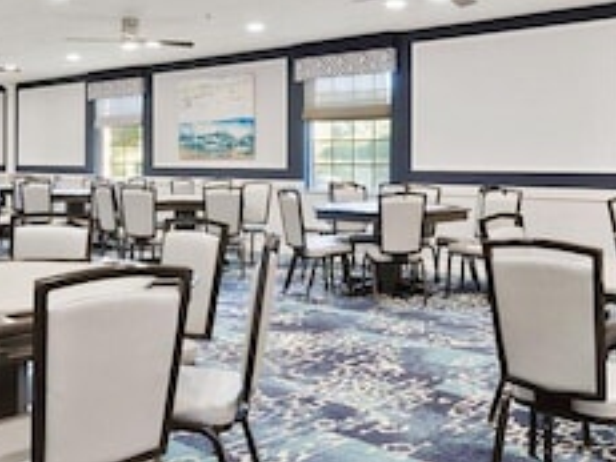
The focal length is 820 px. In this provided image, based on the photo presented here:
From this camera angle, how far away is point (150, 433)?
2.16 meters

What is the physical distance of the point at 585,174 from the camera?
8367 millimetres

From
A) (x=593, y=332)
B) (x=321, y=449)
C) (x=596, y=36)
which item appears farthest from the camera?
(x=596, y=36)

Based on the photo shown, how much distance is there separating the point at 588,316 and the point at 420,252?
4063mm

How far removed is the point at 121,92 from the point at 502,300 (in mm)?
11222

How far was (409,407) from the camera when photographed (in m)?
4.15

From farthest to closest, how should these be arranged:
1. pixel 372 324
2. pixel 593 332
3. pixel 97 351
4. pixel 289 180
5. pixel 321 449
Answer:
pixel 289 180 → pixel 372 324 → pixel 321 449 → pixel 593 332 → pixel 97 351

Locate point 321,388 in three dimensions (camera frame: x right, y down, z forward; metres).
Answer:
(0.06, 0.82, 4.45)

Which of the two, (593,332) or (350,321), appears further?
(350,321)

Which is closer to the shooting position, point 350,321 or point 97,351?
point 97,351

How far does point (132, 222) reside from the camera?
27.6 feet

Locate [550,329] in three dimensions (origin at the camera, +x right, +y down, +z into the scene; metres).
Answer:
(0.79, 0.31, 2.76)

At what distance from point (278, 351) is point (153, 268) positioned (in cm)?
330

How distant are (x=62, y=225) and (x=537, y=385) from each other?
2.23 m

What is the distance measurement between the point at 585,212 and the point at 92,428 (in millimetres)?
7139

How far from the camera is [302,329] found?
592 cm

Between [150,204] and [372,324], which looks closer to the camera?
[372,324]

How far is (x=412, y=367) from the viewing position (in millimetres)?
4919

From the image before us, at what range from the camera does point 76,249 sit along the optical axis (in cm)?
376

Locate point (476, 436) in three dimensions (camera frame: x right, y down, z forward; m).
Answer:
(0.73, 0.89, 3.73)

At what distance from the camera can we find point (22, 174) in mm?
15253

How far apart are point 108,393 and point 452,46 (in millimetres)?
8004

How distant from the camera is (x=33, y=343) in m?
1.97
